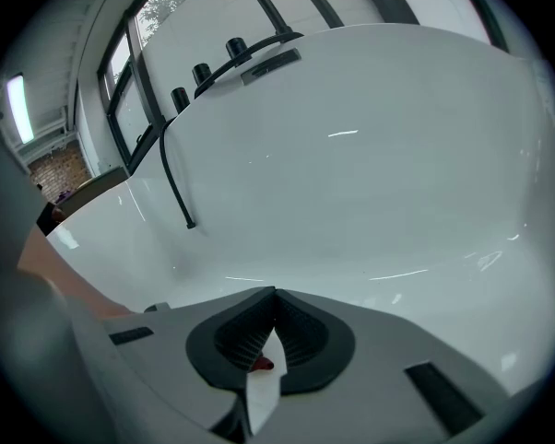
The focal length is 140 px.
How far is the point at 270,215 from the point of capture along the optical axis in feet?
0.879

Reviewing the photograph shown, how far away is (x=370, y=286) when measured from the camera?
0.742 ft

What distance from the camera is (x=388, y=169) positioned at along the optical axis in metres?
0.170

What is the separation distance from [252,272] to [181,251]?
0.294m

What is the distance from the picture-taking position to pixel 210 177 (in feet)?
0.927

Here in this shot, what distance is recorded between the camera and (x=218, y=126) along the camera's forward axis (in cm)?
23.0

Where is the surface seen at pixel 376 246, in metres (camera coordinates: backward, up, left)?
(-0.214, -0.044, -0.175)

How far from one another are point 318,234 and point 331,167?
11.9 centimetres

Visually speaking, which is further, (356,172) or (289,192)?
(289,192)

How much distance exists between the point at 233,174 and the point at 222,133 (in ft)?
0.281

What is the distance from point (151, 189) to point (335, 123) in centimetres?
56.8

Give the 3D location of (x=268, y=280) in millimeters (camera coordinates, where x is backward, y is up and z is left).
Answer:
(-330, -145, 22)

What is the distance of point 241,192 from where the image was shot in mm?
272

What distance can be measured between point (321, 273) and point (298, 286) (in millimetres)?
67

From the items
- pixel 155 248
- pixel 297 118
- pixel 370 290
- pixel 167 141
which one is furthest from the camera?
pixel 155 248

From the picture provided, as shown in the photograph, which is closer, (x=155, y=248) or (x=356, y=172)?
(x=356, y=172)

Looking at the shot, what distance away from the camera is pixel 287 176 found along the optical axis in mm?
229

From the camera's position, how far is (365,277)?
23.4cm

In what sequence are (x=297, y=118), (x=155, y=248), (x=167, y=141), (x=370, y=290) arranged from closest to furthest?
1. (x=297, y=118)
2. (x=370, y=290)
3. (x=167, y=141)
4. (x=155, y=248)

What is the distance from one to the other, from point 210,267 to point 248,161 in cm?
34.2

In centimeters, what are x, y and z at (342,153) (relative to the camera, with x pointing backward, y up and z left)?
(-18.6, 10.4, -9.8)

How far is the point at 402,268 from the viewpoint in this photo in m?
0.199

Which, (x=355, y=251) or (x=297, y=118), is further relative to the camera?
(x=355, y=251)
